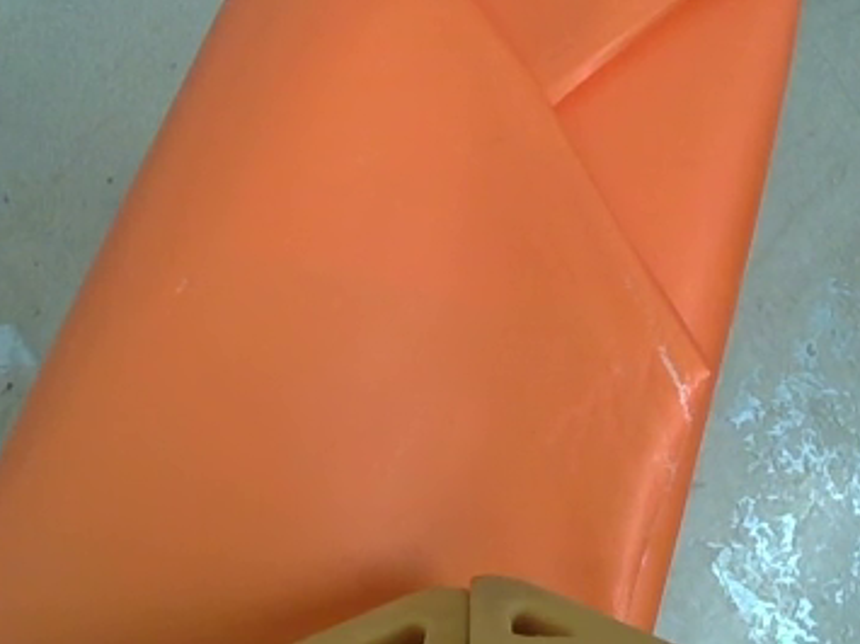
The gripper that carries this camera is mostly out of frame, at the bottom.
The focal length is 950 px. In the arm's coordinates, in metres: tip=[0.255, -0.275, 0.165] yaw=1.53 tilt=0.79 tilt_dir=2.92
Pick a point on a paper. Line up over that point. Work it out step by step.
Paper: pixel (396, 262)
Where the gripper would land: (356, 606)
Error right in the image ≈ -0.009 m (measured parallel to the ground, though from here the point appears right of the landing spot)
Error up in the image ≈ 0.037 m
Image right, in the arm's axes = (cos(yaw), sin(yaw)) = (cos(1.53), sin(1.53)) = (0.041, 0.999)
Image up, in the arm's axes = (-sin(yaw), cos(yaw)) = (-0.999, 0.041)
Move = error right · image right + error up · image up = -0.009 · (0.041, 0.999) + 0.037 · (-0.999, 0.041) = (-0.037, -0.007) m
Target = tip + move = (0.255, -0.275) + (-0.037, -0.007) = (0.218, -0.282) m
Length of the move = √((-0.037)² + (-0.007)²) = 0.038 m
Lined up to begin with (within 0.02 m)? 0.038 ≥ 0.02, so no
